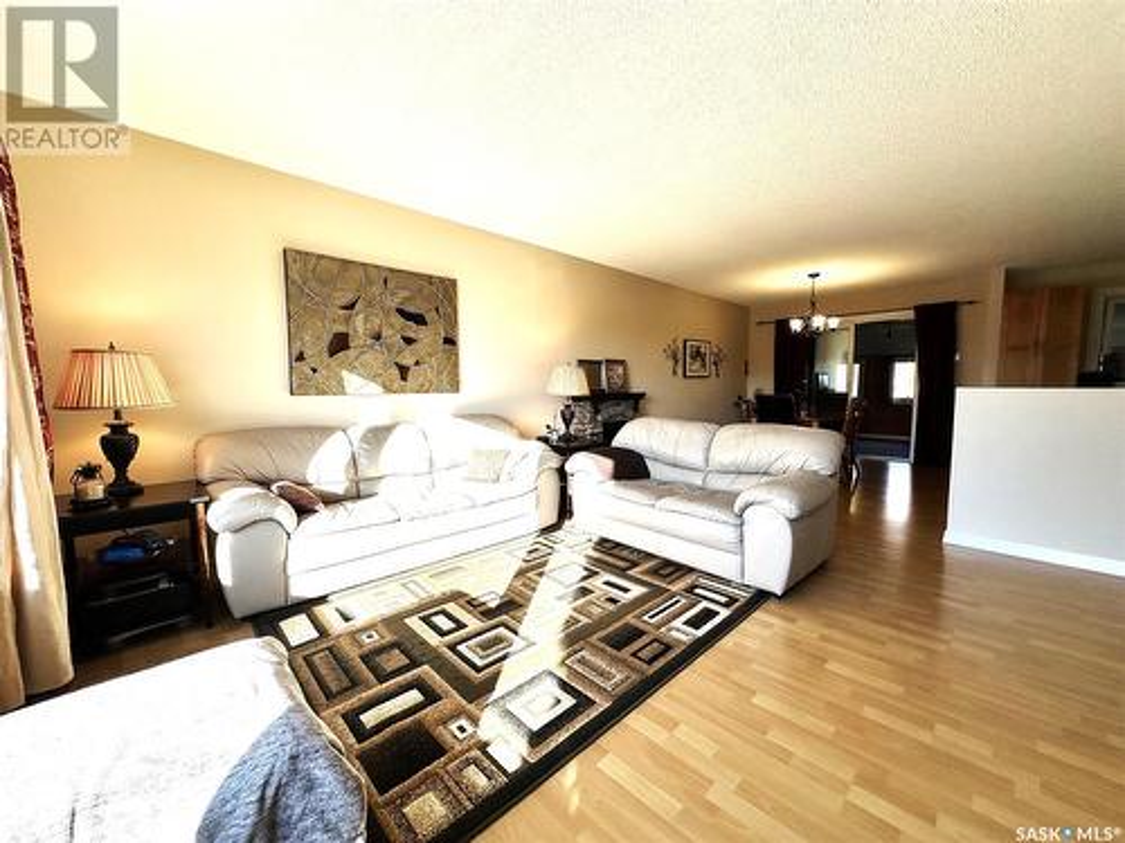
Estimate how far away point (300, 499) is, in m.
2.46
